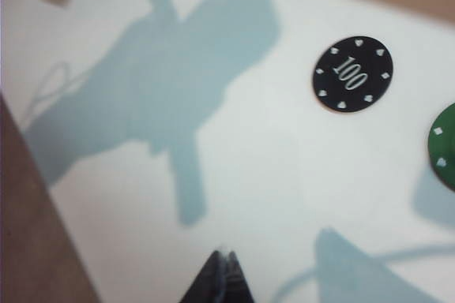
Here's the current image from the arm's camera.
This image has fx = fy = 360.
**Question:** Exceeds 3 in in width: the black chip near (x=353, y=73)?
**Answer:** No.

